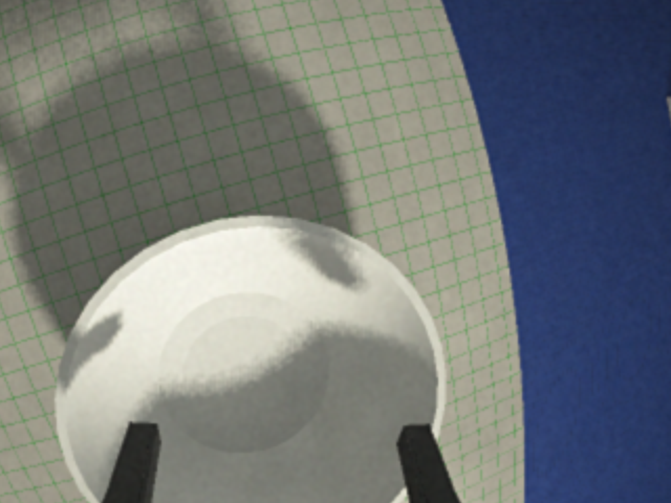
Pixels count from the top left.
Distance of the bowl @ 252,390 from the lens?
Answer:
approx. 0.172 metres
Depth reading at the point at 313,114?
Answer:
approx. 0.173 metres
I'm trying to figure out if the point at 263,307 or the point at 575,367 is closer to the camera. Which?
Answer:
the point at 263,307
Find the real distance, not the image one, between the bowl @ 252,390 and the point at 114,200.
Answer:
approx. 0.086 metres
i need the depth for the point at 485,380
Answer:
approx. 0.207 metres
